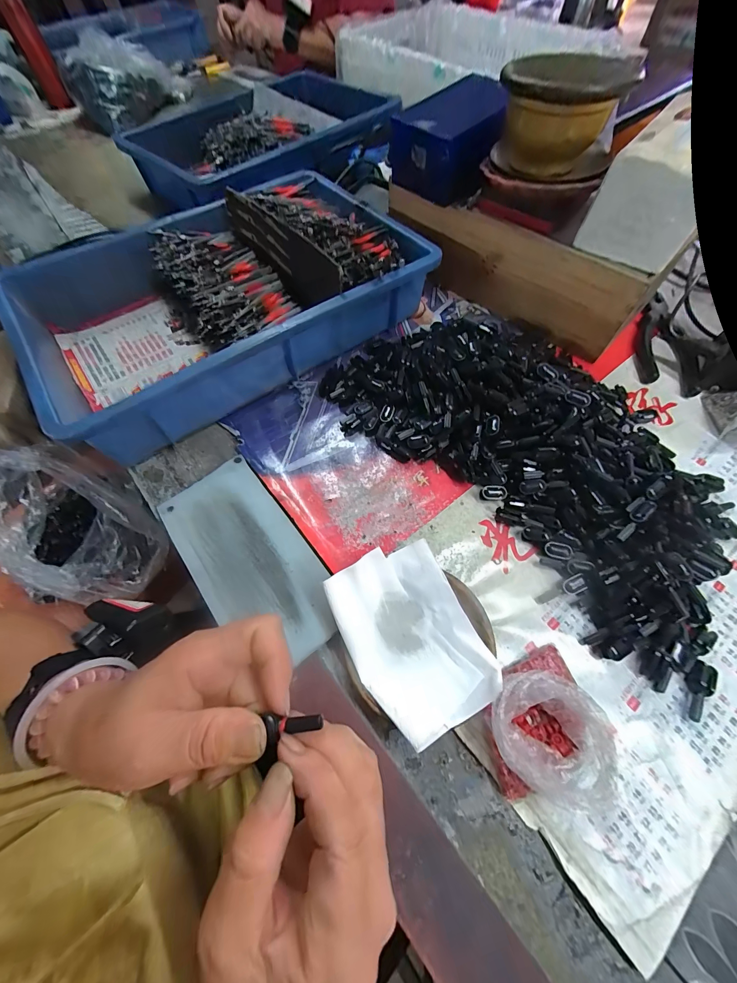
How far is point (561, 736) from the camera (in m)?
0.206
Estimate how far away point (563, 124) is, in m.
0.301
